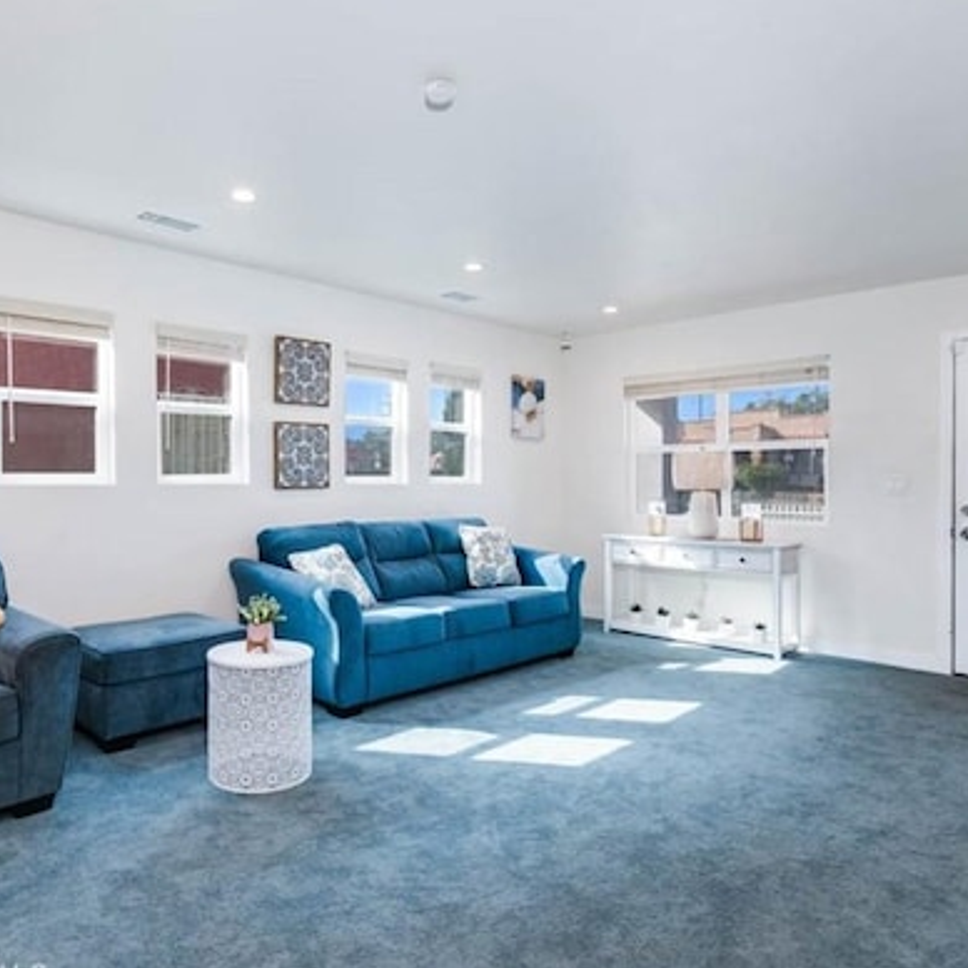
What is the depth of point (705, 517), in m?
5.703
